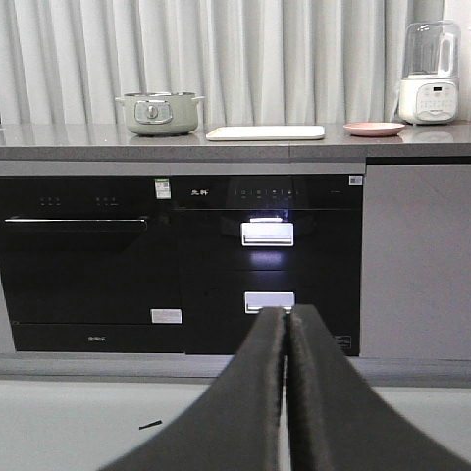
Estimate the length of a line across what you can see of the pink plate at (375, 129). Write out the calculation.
True size ≈ 17.7 cm
Edges: (345, 129), (402, 129)
Apparent size = 402 − 345 = 57 px
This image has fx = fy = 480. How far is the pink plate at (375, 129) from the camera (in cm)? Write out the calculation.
Depth = focal length × true size ÷ apparent size = 480 × 17.7 ÷ 57 = 149.1 cm
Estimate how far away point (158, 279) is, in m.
1.576
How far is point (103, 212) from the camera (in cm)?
151.6
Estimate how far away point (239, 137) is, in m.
1.505
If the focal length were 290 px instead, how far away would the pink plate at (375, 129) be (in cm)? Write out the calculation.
Depth = focal length × true size ÷ apparent size = 290 × 17.7 ÷ 57 = 90.1 cm
